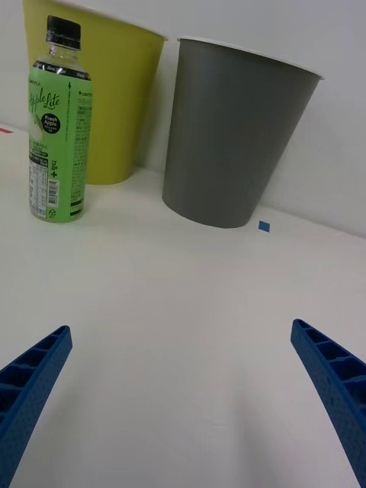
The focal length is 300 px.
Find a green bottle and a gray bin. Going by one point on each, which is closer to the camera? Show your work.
Green bottle: at (60, 97), depth ≈ 28.7 cm
Gray bin: at (229, 123), depth ≈ 37.7 cm
Depths: 28.7 < 37.7
Closer: green bottle
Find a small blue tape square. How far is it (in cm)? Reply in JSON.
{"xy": [262, 226], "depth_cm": 51.2}
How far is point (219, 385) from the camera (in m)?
0.22
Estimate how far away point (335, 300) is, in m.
0.36
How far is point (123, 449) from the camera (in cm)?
17.2
